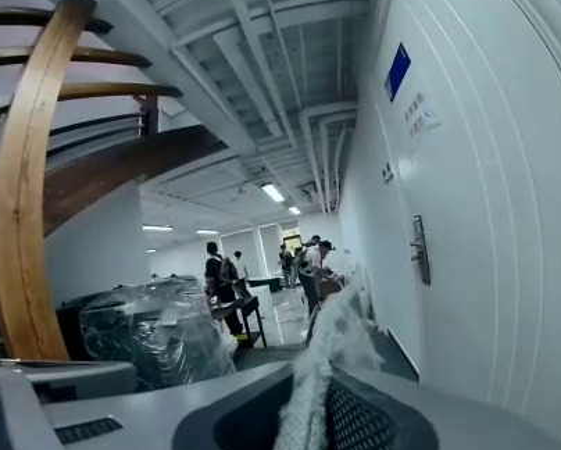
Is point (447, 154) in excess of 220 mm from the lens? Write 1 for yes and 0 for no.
1
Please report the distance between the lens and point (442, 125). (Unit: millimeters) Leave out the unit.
548
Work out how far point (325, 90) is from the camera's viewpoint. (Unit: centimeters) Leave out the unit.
173
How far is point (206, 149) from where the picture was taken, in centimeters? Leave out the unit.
227
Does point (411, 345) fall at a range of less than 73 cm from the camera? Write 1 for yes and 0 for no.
0
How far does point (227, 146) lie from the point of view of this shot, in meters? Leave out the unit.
2.27
